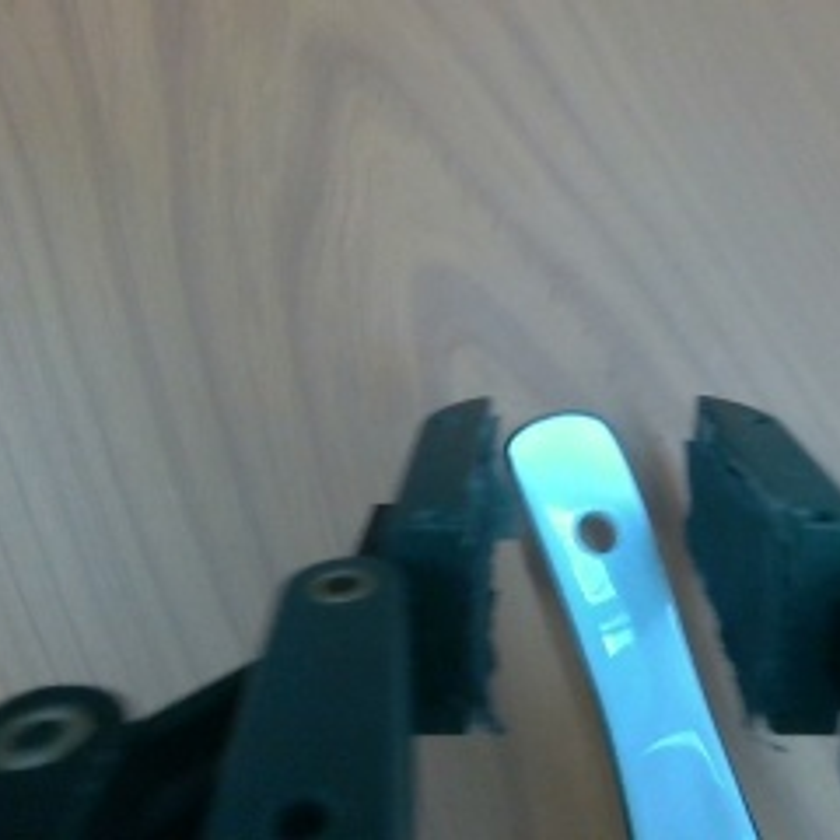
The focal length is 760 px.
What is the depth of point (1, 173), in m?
0.14
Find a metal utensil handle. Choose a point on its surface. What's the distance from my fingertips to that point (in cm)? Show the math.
Where the fingertips would meet: pixel (590, 463), depth ≈ 11.2 cm
Metal utensil handle: pixel (603, 561), depth ≈ 11.9 cm
Forward = object depth − fingertip depth = 11.9 − 11.2 = 0.7 cm
Right of the fingertips ≈ 0.3 cm
Down from the fingertips ≈ 1.6 cm
Distance = √(forward² + right² + down²) = √(0.7² + 0.3² + 1.6²) = 1.8 cm
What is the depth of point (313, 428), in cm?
12.6
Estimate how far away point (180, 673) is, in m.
0.12
